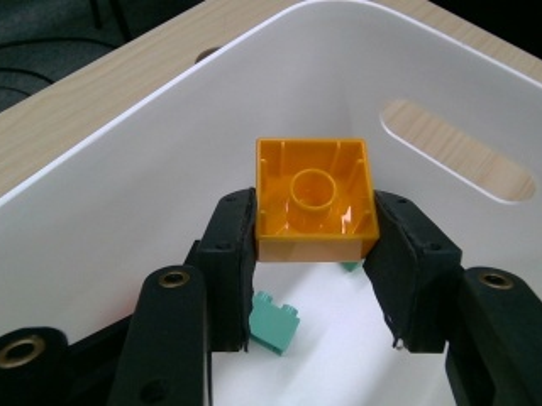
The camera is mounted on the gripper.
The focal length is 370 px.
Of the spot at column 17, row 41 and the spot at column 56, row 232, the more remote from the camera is the spot at column 17, row 41.
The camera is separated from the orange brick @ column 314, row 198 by 0.105 m.
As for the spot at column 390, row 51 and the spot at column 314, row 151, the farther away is the spot at column 390, row 51.
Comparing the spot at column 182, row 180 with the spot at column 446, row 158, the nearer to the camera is the spot at column 182, row 180.
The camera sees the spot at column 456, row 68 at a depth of 0.153 m.
